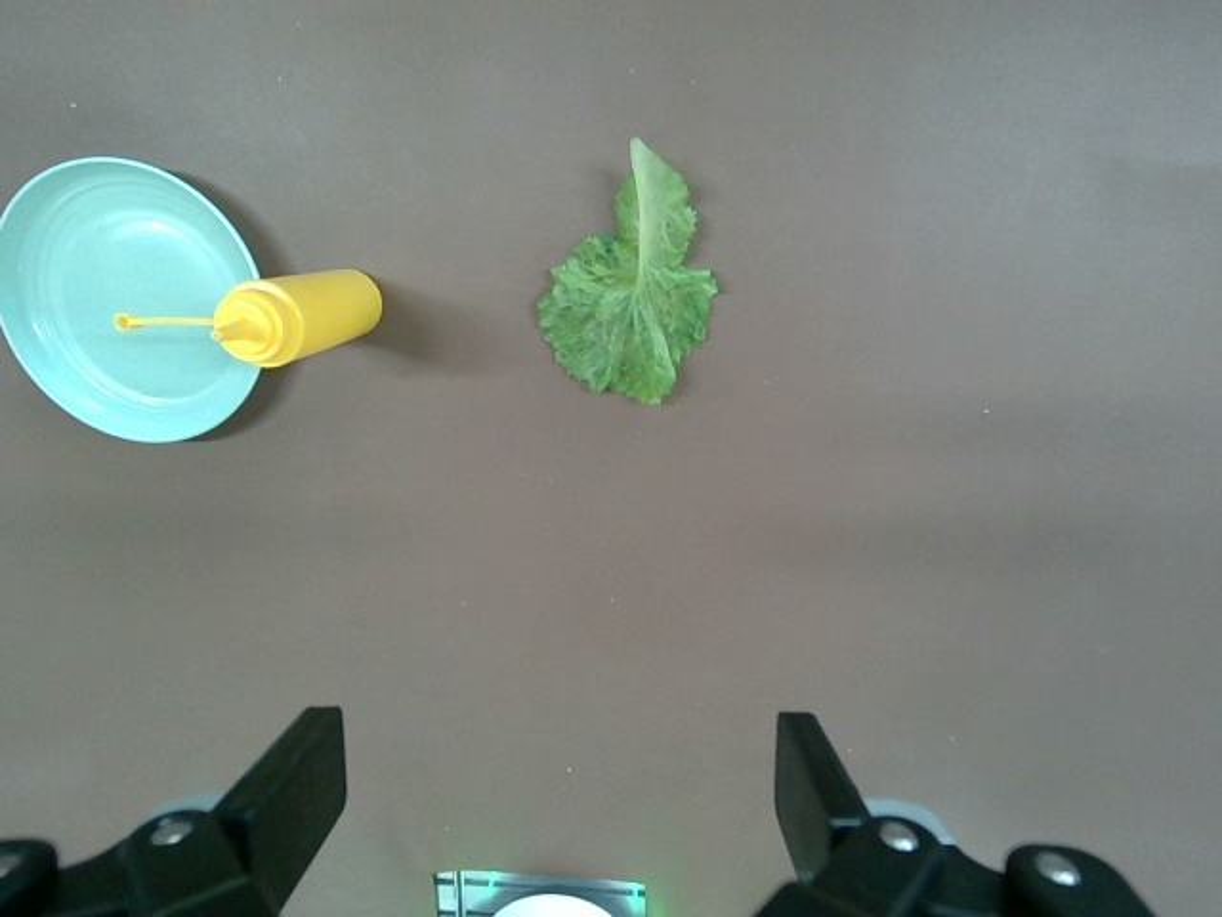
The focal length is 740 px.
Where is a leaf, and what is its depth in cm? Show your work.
Position in the image: (625, 310)
Edge pixels: (583, 379), (688, 206)
Size in pixels = √((688 - 583)² + (379 - 206)²) = 202 px
Real size ≈ 14.0 cm
Distance from the camera = focal length · real size / size in pixels = 740 · 14.0 / 202 = 51.3 cm
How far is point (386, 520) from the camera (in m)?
0.586
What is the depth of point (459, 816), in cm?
66.7
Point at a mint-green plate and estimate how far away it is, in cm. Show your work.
Position in the image: (104, 237)
Edge pixels: (129, 161), (129, 438)
Size in pixels = 438 - 161 = 277 px
Real size ≈ 19.7 cm
Distance from the camera = focal length · real size / size in pixels = 740 · 19.7 / 277 = 52.6 cm
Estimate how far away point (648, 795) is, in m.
0.650
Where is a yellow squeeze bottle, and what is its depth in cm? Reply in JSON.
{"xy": [281, 319], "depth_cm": 39.6}
